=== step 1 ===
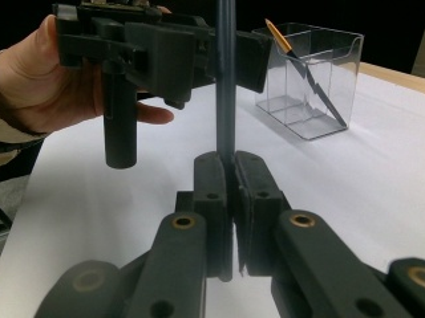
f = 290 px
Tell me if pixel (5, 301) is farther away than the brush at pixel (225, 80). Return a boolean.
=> true
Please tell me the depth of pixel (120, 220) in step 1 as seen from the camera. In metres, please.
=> 0.25m or so.
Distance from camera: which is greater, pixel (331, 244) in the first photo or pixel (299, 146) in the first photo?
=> That's pixel (299, 146) in the first photo.
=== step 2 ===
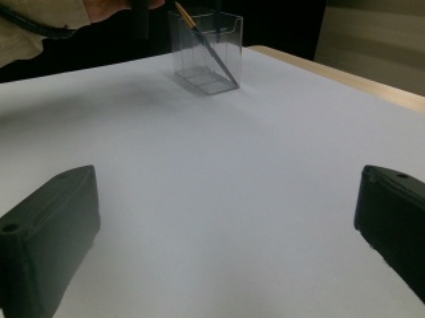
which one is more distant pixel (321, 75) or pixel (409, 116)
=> Farther: pixel (321, 75)
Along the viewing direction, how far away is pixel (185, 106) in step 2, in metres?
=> Roughly 0.40m from the viewpoint.
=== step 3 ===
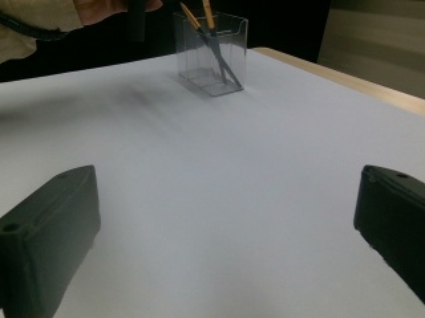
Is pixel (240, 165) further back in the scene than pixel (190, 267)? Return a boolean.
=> true
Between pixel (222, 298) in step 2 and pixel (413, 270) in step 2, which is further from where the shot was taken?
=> That would be pixel (222, 298) in step 2.
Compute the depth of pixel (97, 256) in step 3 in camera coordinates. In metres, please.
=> Depth: 0.20m.
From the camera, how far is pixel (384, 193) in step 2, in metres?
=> Depth: 0.08m.
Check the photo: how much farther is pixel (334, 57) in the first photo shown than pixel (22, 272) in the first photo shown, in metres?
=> 0.07m behind.
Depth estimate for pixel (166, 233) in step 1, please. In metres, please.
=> Estimated at 0.07m.
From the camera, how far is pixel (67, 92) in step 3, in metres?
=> That's 0.46m.
